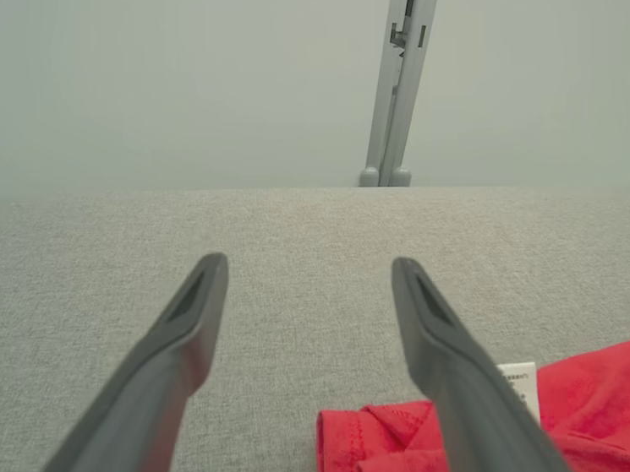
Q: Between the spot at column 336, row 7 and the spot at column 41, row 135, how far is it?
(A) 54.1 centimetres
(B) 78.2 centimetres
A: A
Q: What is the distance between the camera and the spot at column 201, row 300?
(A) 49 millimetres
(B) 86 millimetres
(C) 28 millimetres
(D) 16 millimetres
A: B
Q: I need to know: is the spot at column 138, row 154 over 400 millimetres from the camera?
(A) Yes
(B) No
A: A
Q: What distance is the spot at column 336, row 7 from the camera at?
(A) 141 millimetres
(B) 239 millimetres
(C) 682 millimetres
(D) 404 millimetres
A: C
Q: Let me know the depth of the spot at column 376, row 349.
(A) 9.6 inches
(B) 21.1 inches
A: A
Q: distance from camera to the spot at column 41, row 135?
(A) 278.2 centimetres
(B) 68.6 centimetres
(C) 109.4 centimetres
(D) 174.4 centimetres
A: B
